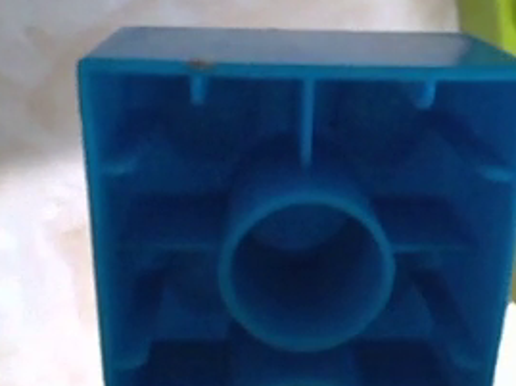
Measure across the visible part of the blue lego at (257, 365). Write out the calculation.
Actual span ≈ 3.2 cm
Opposite edges: (104, 365), (493, 365)
Span in pixels = 493 − 104 = 389 px
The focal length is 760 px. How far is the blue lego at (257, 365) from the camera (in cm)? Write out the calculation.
Depth = focal length × actual span / span in pixels = 760 × 3.2 / 389 = 6.3 cm
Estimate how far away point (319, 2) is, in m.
0.15
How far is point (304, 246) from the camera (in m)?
0.07
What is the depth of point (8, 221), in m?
0.15
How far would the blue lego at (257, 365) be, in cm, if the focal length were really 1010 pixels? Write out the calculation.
Depth = focal length × actual span / span in pixels = 1010 × 3.2 / 389 = 8.3 cm
